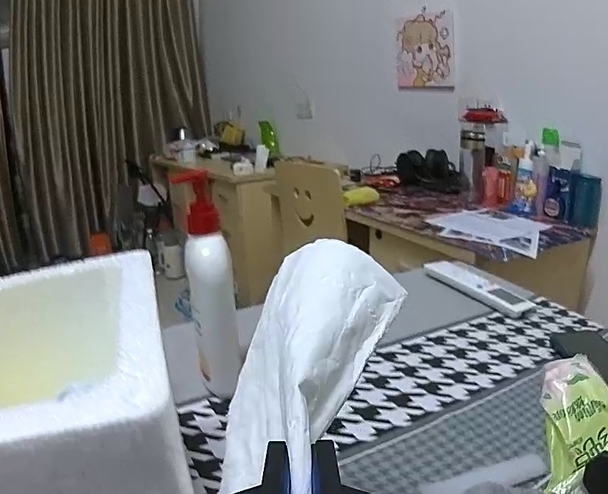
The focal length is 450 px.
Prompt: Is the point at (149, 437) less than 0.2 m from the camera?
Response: Yes.

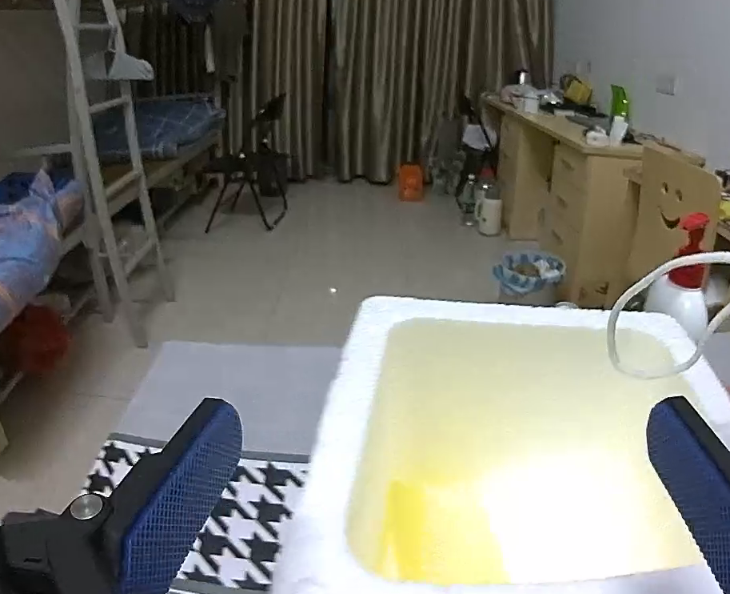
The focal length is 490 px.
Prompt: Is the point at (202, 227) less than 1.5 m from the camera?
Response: No.

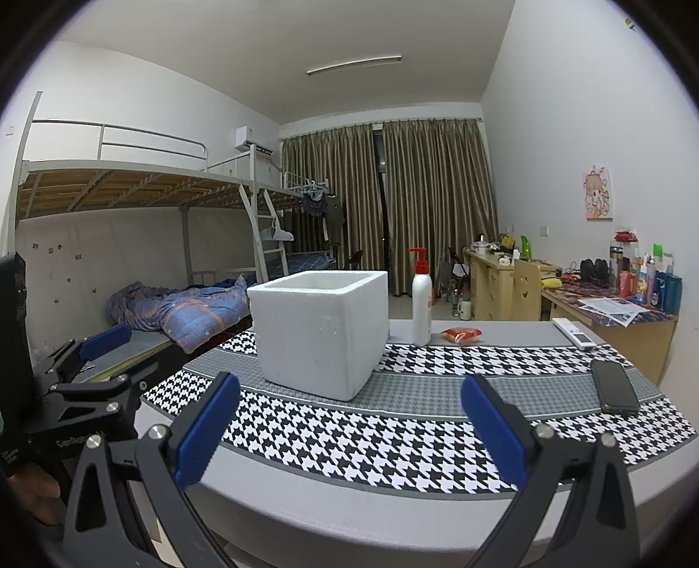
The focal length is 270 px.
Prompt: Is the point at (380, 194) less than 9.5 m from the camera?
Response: Yes.

